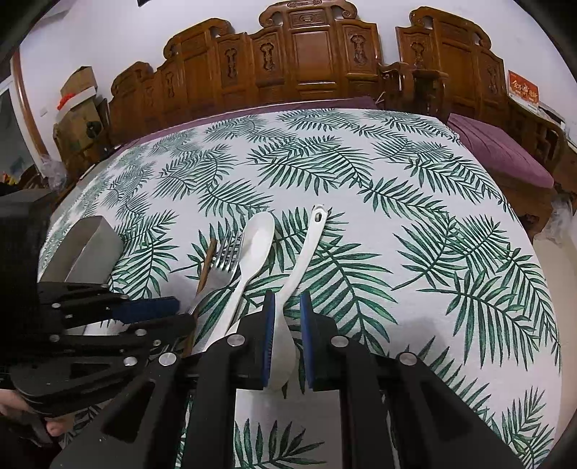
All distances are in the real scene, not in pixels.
distance from the spot at pixel column 211, row 354 to the spot at pixel column 171, row 222 is roughly 246 mm
The spot at pixel column 211, row 354 has a depth from the camera of 69 mm.
Checking the spot at pixel column 118, row 137 against the spot at pixel column 468, row 247, the one with less depth is the spot at pixel column 468, row 247.
